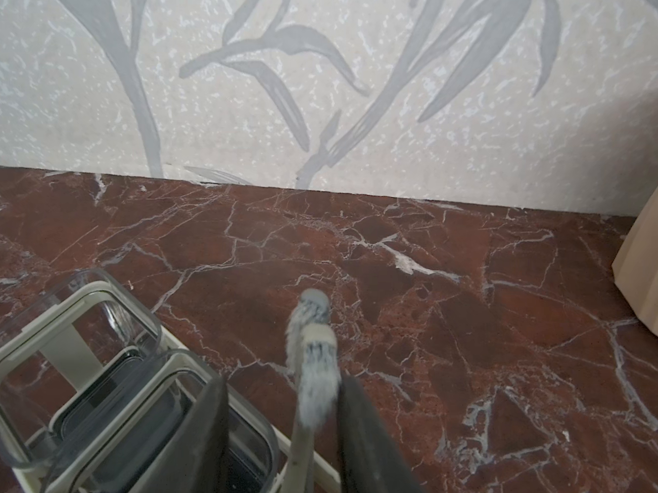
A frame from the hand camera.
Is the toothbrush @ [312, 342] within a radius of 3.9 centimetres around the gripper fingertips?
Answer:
yes
